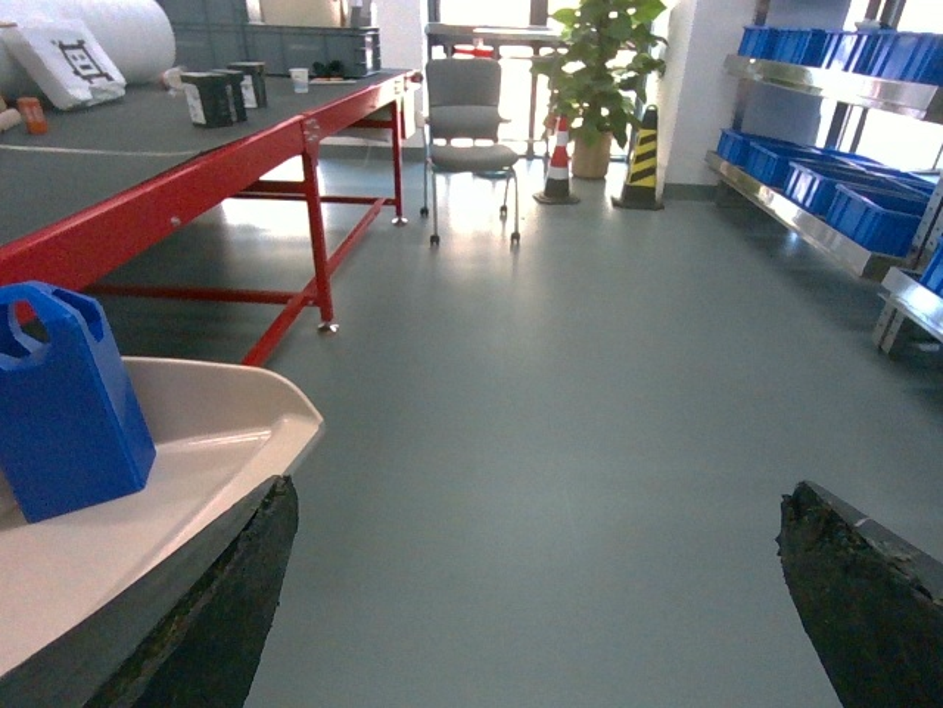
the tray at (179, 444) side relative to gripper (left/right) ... left
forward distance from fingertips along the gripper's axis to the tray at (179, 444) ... 0.154 metres
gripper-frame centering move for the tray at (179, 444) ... left: 0.164 metres, down: 0.111 metres
